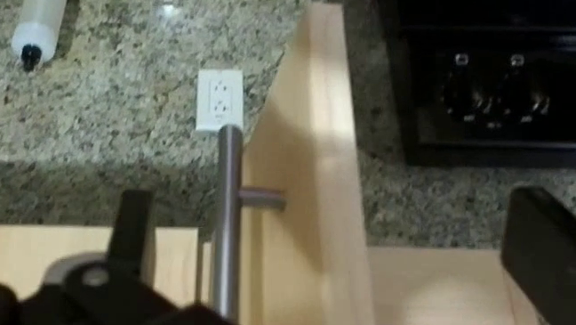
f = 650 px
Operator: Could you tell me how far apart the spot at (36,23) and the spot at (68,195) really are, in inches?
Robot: 11.0in
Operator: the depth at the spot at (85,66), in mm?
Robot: 995mm
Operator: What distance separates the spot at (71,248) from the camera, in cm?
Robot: 49.1cm
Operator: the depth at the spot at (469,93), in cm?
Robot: 90.7cm
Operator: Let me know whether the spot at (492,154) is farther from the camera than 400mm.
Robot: Yes
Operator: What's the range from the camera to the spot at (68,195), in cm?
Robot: 85.5cm
